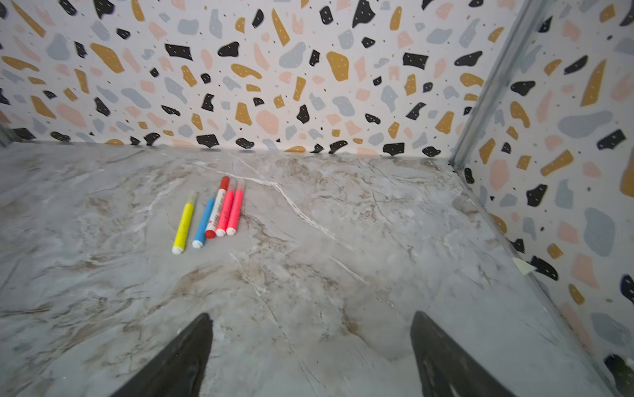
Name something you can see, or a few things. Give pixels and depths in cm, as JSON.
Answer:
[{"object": "back wall", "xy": [274, 68], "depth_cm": 48.9}, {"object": "pens", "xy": [204, 221], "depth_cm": 38.3}, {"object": "table", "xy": [360, 281], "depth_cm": 32.7}]

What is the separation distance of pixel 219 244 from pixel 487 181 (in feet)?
1.907

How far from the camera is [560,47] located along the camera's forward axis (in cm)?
37.1

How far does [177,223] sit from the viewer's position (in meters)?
0.397

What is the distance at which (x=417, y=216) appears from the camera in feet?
1.389

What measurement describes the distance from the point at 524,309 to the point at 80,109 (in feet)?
3.178

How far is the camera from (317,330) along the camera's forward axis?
28.0 cm

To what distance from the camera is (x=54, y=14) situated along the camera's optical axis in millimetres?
436

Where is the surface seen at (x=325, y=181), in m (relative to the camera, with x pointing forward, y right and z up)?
(0.490, 0.029, 0.031)

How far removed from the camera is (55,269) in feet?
1.079

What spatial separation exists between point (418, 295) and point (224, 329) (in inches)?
10.37

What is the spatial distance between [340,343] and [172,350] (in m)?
0.246

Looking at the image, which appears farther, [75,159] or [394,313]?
[75,159]

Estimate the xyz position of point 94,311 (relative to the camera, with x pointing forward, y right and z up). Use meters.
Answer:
(0.289, -0.282, -0.140)

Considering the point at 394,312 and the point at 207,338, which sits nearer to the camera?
the point at 207,338

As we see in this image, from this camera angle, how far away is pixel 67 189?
0.452 meters

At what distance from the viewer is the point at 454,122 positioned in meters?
0.543

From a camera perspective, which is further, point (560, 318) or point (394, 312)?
point (560, 318)
